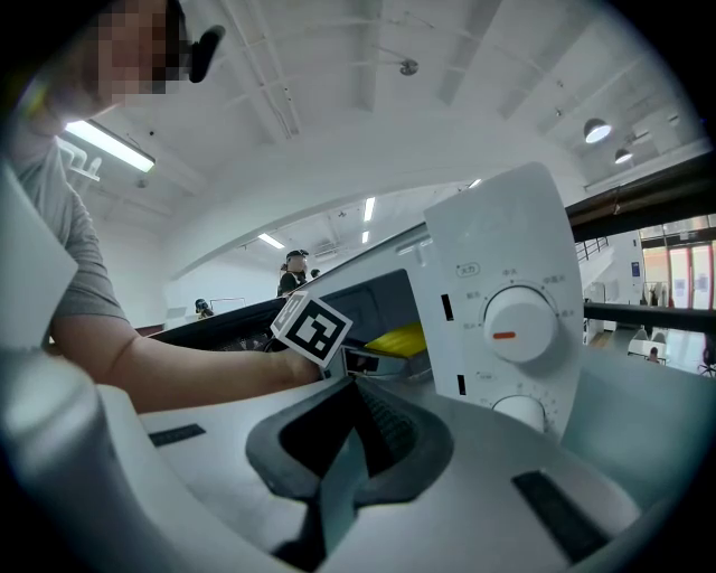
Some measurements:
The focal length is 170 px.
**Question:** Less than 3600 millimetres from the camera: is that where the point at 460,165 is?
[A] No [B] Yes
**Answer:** B

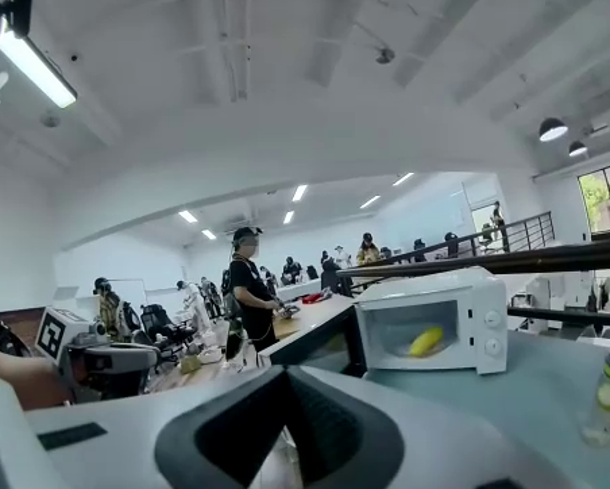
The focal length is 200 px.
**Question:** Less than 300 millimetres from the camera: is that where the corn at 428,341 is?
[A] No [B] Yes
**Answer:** A

